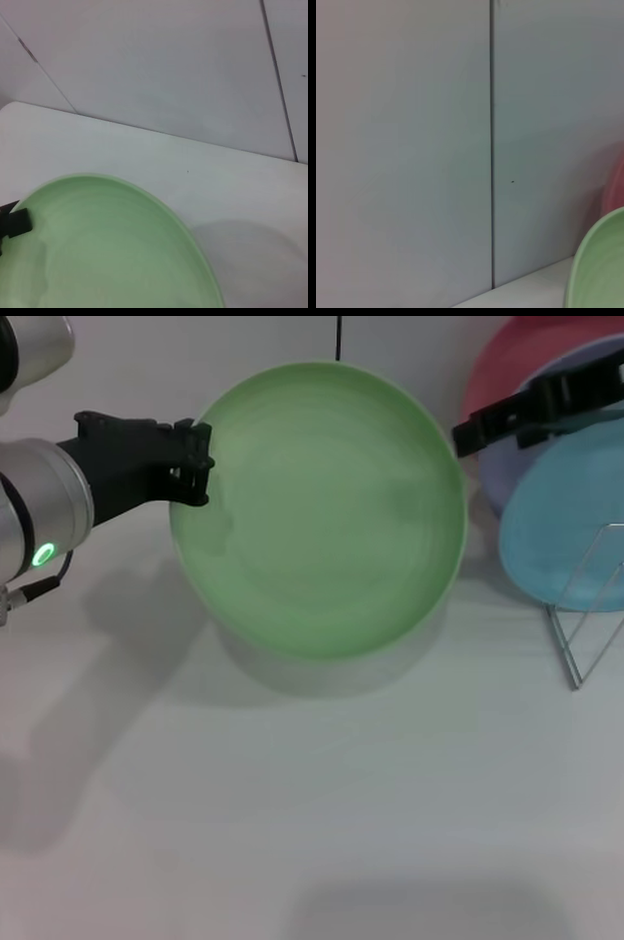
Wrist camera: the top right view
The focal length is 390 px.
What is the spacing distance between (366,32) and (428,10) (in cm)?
5.5

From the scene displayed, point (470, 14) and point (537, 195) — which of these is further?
point (537, 195)

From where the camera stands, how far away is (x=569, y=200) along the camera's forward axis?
0.494 metres

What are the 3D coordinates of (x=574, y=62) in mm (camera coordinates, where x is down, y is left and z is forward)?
(-97, -111, 420)

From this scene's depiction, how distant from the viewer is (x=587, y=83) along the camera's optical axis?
0.441 m

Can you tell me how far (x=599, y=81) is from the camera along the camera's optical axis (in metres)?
0.449

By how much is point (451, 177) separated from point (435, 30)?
140 mm

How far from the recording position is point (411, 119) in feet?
1.127

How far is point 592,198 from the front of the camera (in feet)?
1.694

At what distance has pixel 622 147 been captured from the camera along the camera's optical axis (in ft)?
1.682

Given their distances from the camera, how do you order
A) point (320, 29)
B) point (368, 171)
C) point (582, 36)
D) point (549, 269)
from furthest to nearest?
1. point (549, 269)
2. point (582, 36)
3. point (368, 171)
4. point (320, 29)

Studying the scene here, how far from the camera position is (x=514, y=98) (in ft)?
1.295

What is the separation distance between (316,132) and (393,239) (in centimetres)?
13.1

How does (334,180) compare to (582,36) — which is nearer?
(334,180)

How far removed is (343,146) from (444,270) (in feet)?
0.607

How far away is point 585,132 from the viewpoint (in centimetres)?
46.6

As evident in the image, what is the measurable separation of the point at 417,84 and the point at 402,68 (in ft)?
0.063

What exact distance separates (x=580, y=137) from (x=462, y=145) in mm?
161

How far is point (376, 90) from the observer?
319 mm

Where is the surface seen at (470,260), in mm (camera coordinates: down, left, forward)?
(119, 0, 439)

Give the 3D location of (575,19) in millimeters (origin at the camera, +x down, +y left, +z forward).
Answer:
(-136, -106, 401)

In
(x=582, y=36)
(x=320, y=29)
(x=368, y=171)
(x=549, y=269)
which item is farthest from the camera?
(x=549, y=269)
